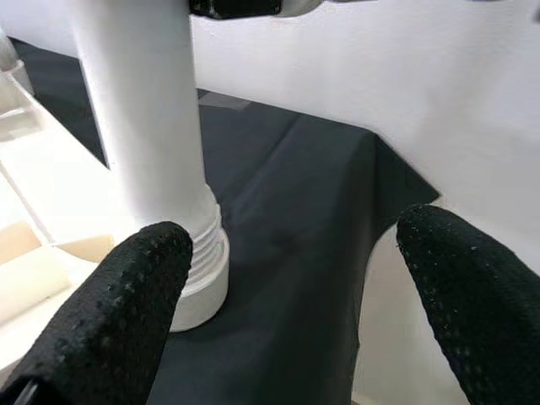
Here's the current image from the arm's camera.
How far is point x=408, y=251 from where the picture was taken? Approximately 9.5 centimetres.
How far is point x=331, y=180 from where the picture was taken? Approximately 36.3 centimetres.
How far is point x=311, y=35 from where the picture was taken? Approximately 40.6 centimetres.
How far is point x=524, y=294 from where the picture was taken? Approximately 6.1 centimetres.
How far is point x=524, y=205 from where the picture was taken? Approximately 38.6 centimetres.
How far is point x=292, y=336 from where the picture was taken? Approximately 22.5 centimetres.
